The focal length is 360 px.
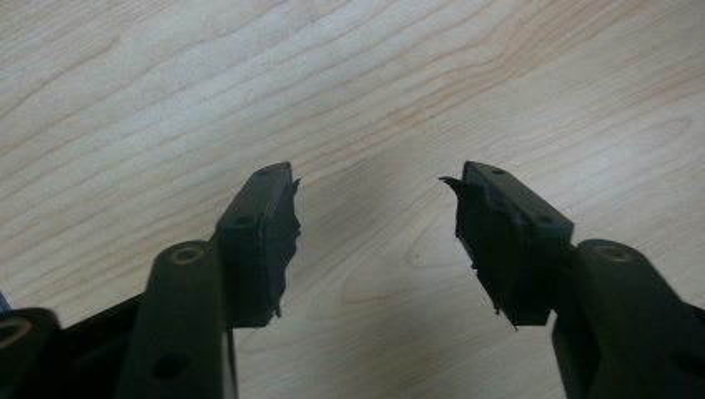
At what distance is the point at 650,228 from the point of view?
14.5cm

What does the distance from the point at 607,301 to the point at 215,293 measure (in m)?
0.067

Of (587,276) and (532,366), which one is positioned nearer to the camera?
(587,276)

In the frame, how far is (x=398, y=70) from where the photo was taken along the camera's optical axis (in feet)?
0.458

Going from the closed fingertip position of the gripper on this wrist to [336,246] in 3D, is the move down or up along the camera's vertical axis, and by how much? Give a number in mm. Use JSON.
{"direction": "down", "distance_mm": 23}

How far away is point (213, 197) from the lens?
0.460ft

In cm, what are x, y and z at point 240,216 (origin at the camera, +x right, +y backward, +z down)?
(-2.5, -8.0, 0.4)

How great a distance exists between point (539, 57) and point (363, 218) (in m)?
0.094

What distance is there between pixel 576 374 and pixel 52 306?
176 mm

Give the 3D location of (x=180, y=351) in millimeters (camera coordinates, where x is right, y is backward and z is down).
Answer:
(-25, -52, 22)

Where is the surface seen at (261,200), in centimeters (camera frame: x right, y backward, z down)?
(-2.2, -8.7, 0.0)

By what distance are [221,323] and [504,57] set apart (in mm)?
138

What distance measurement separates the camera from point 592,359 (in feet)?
0.206

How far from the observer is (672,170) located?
0.474 feet

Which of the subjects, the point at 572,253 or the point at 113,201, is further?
the point at 113,201

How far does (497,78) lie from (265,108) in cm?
9.2

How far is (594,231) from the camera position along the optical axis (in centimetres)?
14.5

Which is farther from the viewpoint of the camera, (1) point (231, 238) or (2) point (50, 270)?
(2) point (50, 270)

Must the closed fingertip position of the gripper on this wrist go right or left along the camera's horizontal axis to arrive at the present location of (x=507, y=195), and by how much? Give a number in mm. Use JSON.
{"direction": "right", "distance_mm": 33}

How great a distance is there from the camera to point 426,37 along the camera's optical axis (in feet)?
0.458

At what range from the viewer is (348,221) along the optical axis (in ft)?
0.466

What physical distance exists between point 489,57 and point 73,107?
162 millimetres

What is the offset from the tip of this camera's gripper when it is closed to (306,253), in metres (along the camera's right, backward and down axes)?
(-0.023, -0.035, 0.026)

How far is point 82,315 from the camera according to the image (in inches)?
5.57

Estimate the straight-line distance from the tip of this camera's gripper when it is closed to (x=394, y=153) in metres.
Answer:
0.038
